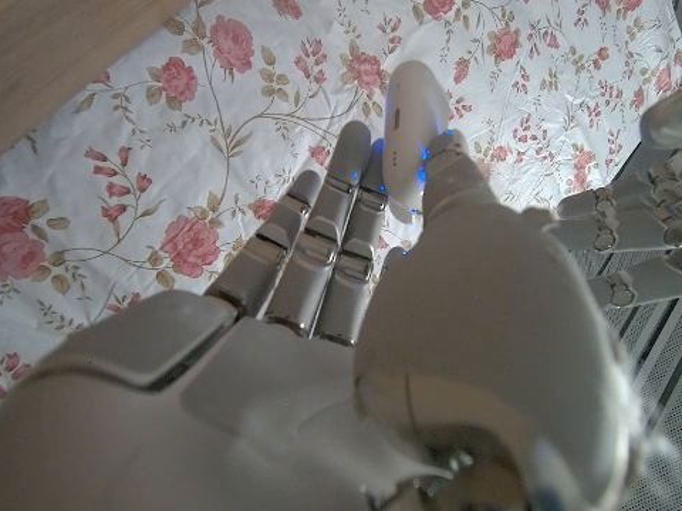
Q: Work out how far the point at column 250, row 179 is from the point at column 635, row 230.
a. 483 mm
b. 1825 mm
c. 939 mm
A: a.
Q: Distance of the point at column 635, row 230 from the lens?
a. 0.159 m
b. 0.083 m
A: a.
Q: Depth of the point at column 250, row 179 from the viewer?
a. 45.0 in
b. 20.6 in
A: b.
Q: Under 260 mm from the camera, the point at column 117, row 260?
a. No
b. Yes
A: a.
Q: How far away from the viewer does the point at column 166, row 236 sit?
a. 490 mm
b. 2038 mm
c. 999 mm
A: a.
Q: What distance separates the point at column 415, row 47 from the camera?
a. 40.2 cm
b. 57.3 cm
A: b.
